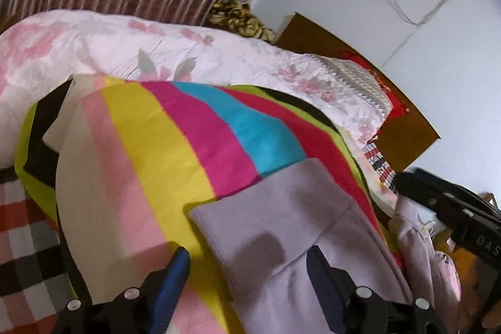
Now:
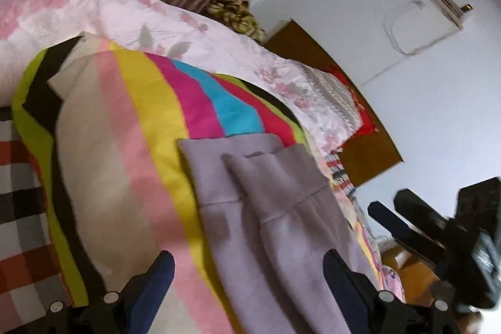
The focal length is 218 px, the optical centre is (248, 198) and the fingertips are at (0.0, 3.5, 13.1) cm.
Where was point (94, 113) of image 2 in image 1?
[87, 174]
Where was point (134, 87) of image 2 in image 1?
[128, 132]
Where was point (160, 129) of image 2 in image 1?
[164, 178]
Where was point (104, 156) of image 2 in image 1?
[102, 229]
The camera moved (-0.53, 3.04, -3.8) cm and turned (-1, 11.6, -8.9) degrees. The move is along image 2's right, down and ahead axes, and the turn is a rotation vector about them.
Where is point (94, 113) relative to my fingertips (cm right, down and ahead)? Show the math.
In image 1: (87, 174)
Lens distortion: large, but it mostly cancels out here
Without the rotation = (87, 174) rotated by (1, -11.6, 8.9) degrees = (13, 131)
Parallax in x = 13 - 94 = -81 px
Pixels from centre = 13 - 248 = -235 px
Depth = (focal length · move right - pixels from centre · move ahead) / parallax = (218 · (-0.53) - (-235) · (-3.8)) / (-81) = (-115.54 - 893) / (-81) = -1008.54 / (-81) = 12.5 cm
Right of the camera ≈ -11.6 cm
Down from the camera ≈ -6.4 cm
Offset = (right, down, depth) - fingertips = (-11.6, -6.4, 12.5) - (0.0, 3.5, 13.1) = (-11.6, -9.9, -0.6) cm
Between the fingers? no
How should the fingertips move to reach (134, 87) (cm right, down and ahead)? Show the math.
In image 1: (128, 132)
Lens distortion: too large to triangulate
Depth by eye ≈ 15.4 cm
Right of the camera ≈ -10.0 cm
Down from the camera ≈ -9.7 cm
Offset = (right, down, depth) - fingertips = (-10.0, -9.7, 15.4) - (0.0, 3.5, 13.1) = (-10.0, -13.2, 2.3) cm
Between the fingers? no
